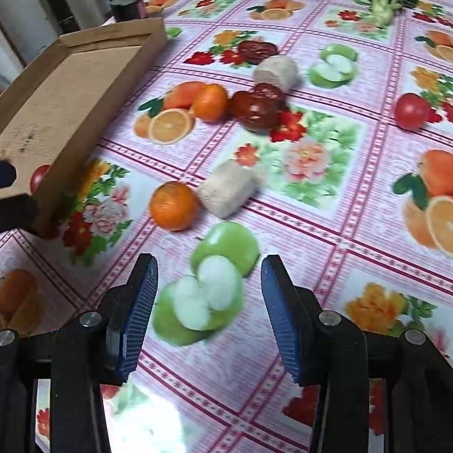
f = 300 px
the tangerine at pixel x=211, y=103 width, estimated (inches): 1
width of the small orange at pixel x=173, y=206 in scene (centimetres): 3
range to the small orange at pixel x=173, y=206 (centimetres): 19
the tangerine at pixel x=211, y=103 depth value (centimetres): 24
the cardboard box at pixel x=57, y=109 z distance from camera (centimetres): 33
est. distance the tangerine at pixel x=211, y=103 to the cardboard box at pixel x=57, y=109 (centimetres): 22
